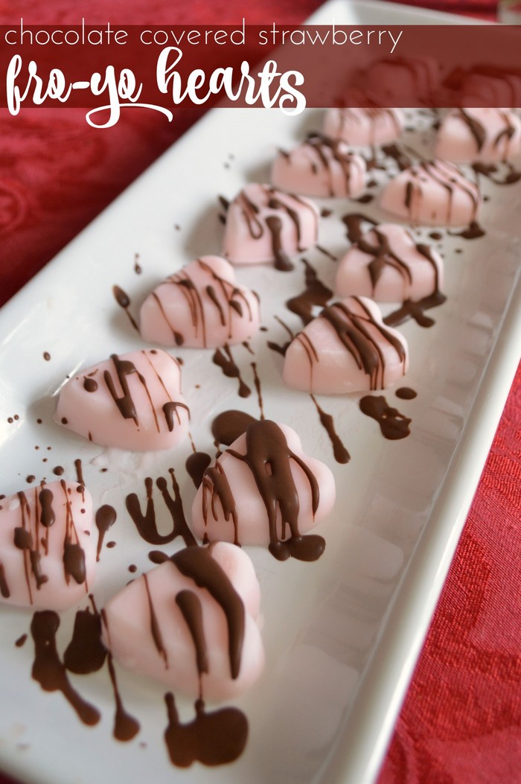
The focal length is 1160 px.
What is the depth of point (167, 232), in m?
0.32
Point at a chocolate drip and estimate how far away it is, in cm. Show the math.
Position in the image: (280, 490)
Endpoints: (257, 423), (304, 559)
Span in pixels = √((304 − 257)² + (559 − 423)²) = 144 px
Actual span ≈ 3.1 cm
Depth = focal length × actual span ÷ span in pixels = 1160 × 3.1 ÷ 144 = 25.0 cm
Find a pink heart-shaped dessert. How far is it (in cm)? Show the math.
Position in the image: (191, 623)
Endpoints: (103, 634), (257, 614)
Span in pixels = √((257 − 103)² + (634 − 614)²) = 155 px
Actual span ≈ 3.0 cm
Depth = focal length × actual span ÷ span in pixels = 1160 × 3.0 ÷ 155 = 22.5 cm
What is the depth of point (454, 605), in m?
0.24
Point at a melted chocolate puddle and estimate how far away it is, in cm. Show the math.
Position in the image: (55, 665)
Endpoints: (33, 616), (89, 725)
Span in pixels = √((89 − 33)² + (725 − 616)²) = 123 px
Actual span ≈ 2.4 cm
Depth = focal length × actual span ÷ span in pixels = 1160 × 2.4 ÷ 123 = 22.6 cm
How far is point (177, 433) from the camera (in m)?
0.27
